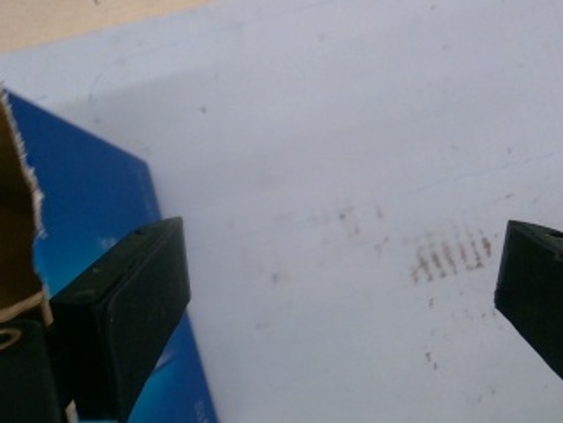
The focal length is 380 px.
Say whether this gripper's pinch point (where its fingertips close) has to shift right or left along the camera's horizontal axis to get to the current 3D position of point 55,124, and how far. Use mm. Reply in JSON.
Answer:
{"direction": "left", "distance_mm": 135}

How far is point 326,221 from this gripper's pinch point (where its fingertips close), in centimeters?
21.1

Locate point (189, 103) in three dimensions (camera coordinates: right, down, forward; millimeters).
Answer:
(-79, -94, 335)

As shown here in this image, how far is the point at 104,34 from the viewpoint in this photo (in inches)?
13.49

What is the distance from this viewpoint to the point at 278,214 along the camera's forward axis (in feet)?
1.067

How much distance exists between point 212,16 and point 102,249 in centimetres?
23.0

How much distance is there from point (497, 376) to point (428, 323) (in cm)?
7.2

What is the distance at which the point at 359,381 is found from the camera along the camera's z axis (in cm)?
31.3

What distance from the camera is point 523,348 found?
1.006 ft

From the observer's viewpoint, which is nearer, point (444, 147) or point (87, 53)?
point (444, 147)

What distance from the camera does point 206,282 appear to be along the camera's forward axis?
1.069 feet

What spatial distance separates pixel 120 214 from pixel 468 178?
27.3 cm

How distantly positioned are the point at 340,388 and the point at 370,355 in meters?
0.037

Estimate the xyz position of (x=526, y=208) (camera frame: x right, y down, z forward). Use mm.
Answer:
(209, -2, 312)

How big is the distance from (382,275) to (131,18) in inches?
12.36

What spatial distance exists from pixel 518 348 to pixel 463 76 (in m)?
0.235

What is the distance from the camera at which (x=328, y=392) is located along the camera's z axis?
1.032 feet

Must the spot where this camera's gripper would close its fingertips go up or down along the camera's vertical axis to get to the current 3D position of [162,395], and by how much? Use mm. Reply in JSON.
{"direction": "down", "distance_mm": 106}

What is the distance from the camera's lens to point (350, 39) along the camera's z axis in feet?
1.080

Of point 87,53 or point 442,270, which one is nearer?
point 442,270

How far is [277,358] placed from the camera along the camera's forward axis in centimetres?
31.9

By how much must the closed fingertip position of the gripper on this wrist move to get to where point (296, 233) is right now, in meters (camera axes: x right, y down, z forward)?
(-0.003, 0.011, 0.211)

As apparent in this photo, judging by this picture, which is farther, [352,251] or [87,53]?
[87,53]

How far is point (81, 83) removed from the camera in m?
0.342

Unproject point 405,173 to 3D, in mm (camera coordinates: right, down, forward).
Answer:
(106, -32, 320)
